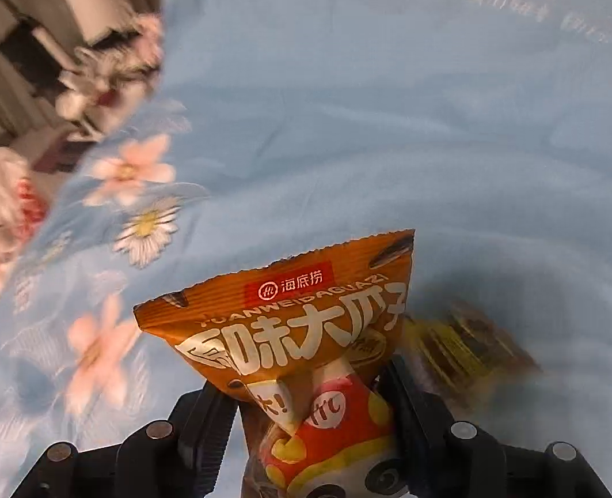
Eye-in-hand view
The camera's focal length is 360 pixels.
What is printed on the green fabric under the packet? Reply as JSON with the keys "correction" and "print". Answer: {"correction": "The fabric is blue, not green", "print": "flowers"}
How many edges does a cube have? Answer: A cube has twelve edges.
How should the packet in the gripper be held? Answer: Gently, without crushing it.
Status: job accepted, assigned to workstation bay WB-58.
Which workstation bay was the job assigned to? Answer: The job was assigned to workstation bay WB-58.
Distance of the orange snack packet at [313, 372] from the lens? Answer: 91 millimetres.
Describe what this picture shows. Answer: A black gripper holds an orange snack packet with Chinese writing above a blue flowered cloth, with another small wrapper lying blurred behind it.
